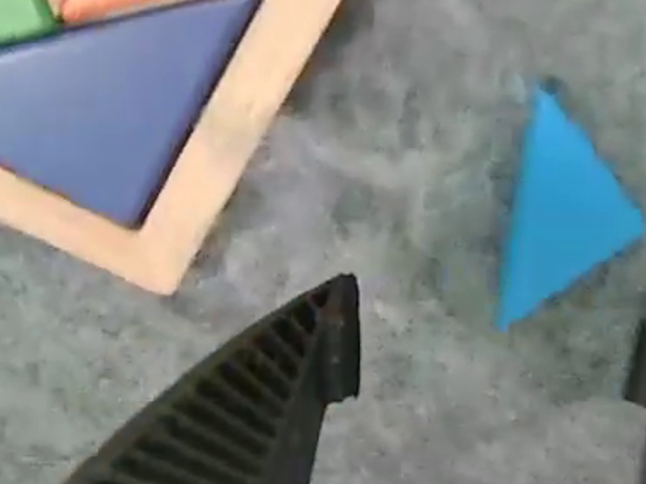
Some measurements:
What distance separates the small light blue triangle @ (560, 209) from the camera? Measure in m. Format: JSON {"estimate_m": 0.137}
quick q: the point at (505, 336) farther from cam than the point at (552, 181)? Format: JSON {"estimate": true}
Say which is nearer to the lens: the point at (350, 386) or the point at (88, 250). Format: JSON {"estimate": "point at (350, 386)"}
Is the point at (546, 78) out past 0.089 meters from the camera? Format: JSON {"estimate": true}
Roughly how far is the small light blue triangle @ (560, 209) from the point at (88, 250) in the actual scene? Measure in m. Format: JSON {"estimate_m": 0.083}
Find the distance between the point at (391, 259) and the camera. Measure in m. Format: JSON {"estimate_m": 0.150}
i need the depth for the point at (354, 460)
Measure in m. Format: JSON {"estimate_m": 0.171}
Let me check the distance from the point at (354, 460) to the point at (546, 78). Measure in m. Format: JSON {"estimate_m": 0.090}
